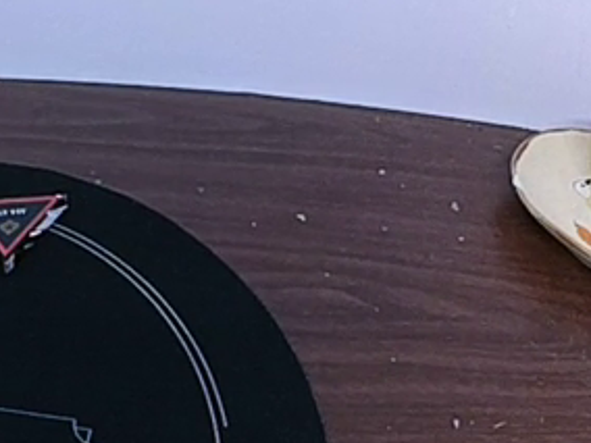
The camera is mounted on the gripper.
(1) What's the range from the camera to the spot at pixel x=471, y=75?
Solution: Roughly 0.582 metres.
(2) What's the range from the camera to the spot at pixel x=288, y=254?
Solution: Roughly 0.425 metres.
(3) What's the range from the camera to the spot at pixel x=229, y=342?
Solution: Roughly 0.360 metres.
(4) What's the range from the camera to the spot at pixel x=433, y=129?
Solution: Roughly 0.571 metres.
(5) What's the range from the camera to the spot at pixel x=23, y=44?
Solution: Roughly 0.554 metres.
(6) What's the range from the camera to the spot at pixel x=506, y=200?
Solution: Roughly 0.504 metres.
